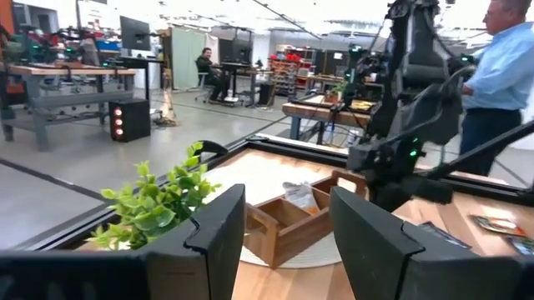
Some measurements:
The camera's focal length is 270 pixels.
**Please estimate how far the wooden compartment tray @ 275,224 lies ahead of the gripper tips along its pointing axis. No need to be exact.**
0.20 meters.

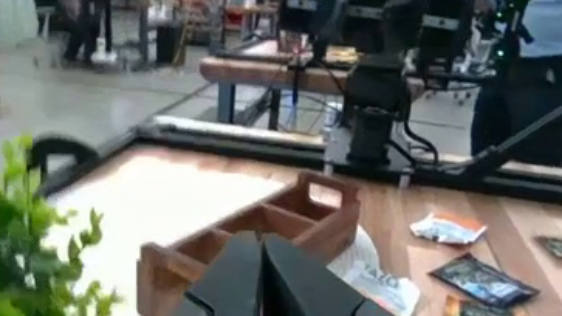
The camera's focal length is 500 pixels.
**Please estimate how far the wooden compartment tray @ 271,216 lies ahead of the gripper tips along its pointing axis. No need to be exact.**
0.36 meters.

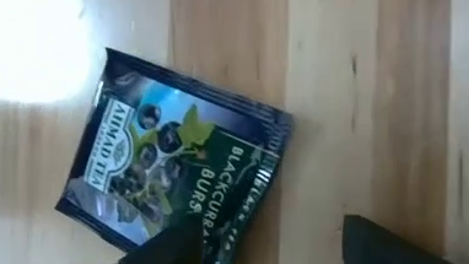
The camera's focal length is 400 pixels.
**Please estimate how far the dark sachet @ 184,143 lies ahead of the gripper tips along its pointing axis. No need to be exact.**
0.03 meters.

